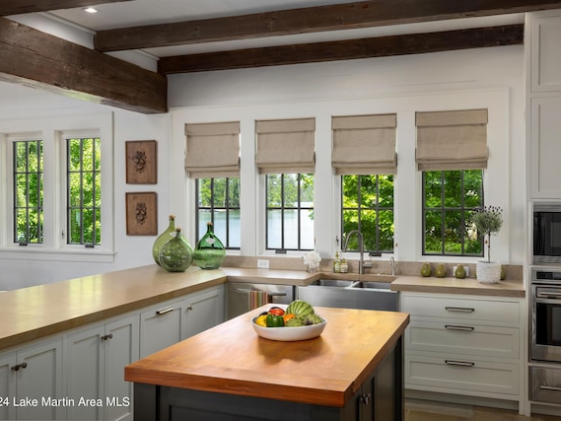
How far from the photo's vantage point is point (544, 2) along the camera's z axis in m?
3.66

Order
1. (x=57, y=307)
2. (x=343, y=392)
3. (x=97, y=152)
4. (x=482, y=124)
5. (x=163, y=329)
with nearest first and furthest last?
(x=343, y=392) < (x=57, y=307) < (x=163, y=329) < (x=482, y=124) < (x=97, y=152)

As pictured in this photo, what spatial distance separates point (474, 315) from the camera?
426cm

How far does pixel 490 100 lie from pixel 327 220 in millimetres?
1648

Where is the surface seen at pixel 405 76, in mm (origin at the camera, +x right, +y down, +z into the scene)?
(1033, -1106, 4873)

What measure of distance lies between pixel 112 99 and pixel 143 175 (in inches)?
42.5

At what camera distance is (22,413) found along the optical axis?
2.72 metres

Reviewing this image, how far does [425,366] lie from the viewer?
439 cm

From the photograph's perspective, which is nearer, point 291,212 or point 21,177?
point 291,212

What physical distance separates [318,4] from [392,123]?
128cm

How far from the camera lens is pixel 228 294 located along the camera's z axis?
4.85 meters

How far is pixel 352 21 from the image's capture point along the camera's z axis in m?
3.98

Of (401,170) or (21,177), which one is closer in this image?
(401,170)

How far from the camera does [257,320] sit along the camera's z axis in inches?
106

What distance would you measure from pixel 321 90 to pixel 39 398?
336 centimetres

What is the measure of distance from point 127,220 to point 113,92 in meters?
1.44

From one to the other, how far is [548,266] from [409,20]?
1.91 meters

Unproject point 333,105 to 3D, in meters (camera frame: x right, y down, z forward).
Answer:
(0.46, -0.90, 5.09)

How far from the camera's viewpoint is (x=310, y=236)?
533cm

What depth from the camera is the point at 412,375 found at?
4.42 metres

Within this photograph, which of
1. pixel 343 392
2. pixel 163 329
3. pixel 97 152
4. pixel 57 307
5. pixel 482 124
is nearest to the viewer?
pixel 343 392

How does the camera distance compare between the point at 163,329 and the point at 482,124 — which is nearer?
the point at 163,329

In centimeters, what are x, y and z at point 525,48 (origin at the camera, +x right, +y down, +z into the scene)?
(172, -114, 414)
